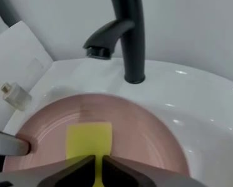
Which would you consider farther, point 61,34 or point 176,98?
point 61,34

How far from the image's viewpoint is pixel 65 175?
46 millimetres

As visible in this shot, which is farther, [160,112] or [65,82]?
[65,82]

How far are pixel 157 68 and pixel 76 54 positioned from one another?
0.281 m

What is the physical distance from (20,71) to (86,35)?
0.281 m

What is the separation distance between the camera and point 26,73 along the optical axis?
0.271 m

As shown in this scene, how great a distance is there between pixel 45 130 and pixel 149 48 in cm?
28.4

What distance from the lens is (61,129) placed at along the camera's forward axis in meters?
0.114

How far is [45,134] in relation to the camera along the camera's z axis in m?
0.108

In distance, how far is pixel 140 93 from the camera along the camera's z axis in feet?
0.635

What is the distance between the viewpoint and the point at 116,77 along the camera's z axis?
22.7 centimetres

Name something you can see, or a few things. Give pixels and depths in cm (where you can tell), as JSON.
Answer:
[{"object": "black faucet", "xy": [124, 24], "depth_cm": 10.3}, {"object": "yellow scrubber", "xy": [89, 137]}]

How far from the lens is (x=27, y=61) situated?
0.890ft

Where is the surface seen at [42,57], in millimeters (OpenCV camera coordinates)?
(-301, -167, 322)

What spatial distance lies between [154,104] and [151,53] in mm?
140

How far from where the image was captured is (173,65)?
0.215 metres

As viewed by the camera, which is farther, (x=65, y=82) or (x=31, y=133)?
(x=65, y=82)

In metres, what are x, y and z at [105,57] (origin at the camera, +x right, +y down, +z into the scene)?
(-0.010, -0.033, 0.085)
